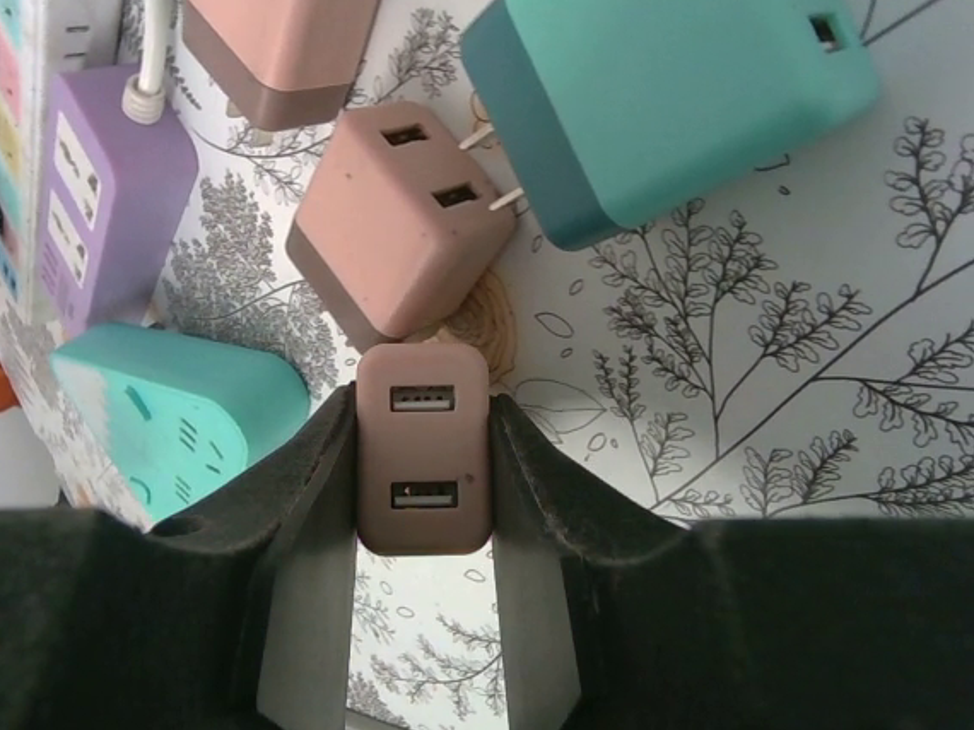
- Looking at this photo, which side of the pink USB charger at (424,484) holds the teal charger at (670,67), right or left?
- right
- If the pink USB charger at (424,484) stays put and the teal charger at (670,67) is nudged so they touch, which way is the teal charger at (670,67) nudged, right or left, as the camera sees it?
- left
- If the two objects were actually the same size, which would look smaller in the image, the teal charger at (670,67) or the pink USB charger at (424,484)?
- the pink USB charger
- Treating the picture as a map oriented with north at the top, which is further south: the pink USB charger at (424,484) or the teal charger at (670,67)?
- the pink USB charger
